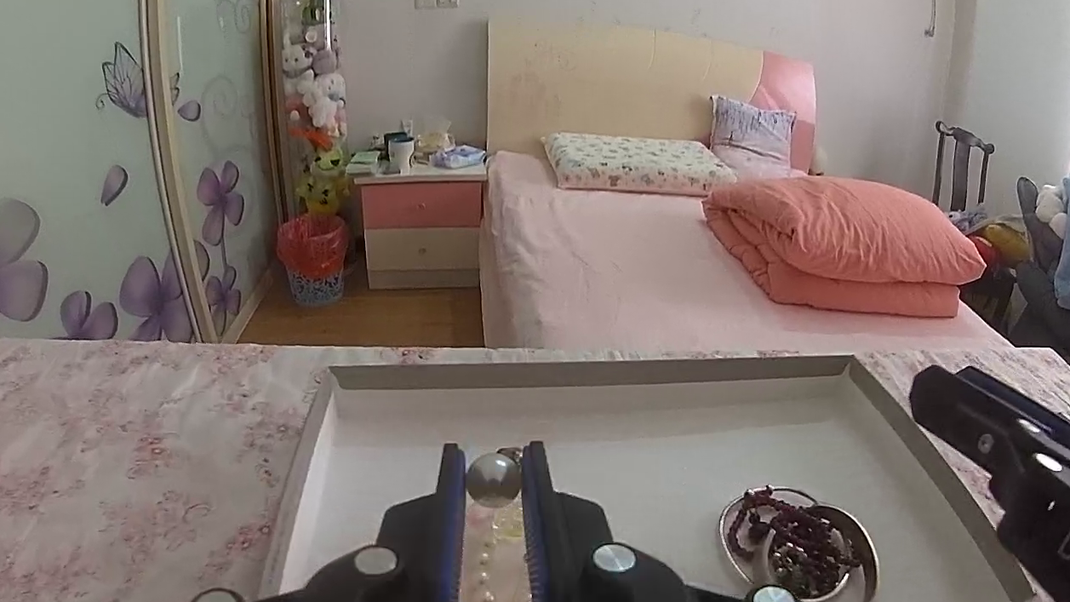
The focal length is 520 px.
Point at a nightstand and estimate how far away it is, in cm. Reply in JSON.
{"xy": [421, 216], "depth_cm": 184.7}
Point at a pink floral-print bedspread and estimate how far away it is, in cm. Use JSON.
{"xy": [77, 490], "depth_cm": 21.3}
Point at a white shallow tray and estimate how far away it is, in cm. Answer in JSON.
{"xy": [658, 444], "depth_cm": 26.8}
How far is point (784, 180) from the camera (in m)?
1.217
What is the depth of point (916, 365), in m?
0.337
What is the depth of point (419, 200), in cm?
181.5
